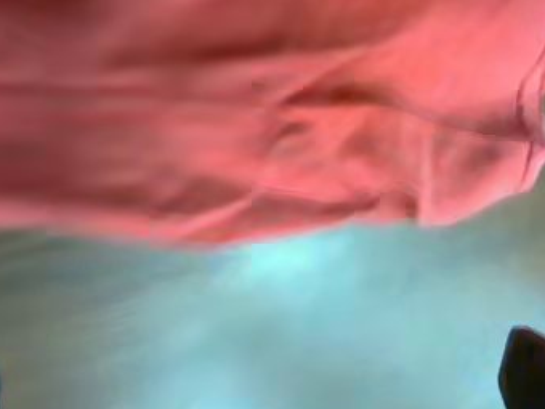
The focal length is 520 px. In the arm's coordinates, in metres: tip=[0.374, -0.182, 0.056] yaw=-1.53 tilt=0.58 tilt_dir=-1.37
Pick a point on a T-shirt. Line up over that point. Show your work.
T-shirt: at (193, 63)
Where the gripper would land: (118, 218)
Offset right in the picture ≈ 0.025 m
Offset up in the picture ≈ 0.042 m
Picture right, in the arm's axes = (cos(yaw), sin(yaw)) = (cos(-1.53), sin(-1.53)) = (0.041, -0.999)
Picture up, in the arm's axes = (-sin(yaw), cos(yaw)) = (0.999, 0.041)
Move = offset right × picture right + offset up × picture up = 0.025 × (0.041, -0.999) + 0.042 × (0.999, 0.041) = (0.043, -0.023) m
Target = tip + move = (0.374, -0.182) + (0.043, -0.023) = (0.417, -0.205) m
Distance to move = √(0.043² + (-0.023)²) = 0.049 m
Already lined up (within 0.02 m)? 0.049 ≥ 0.02, so no
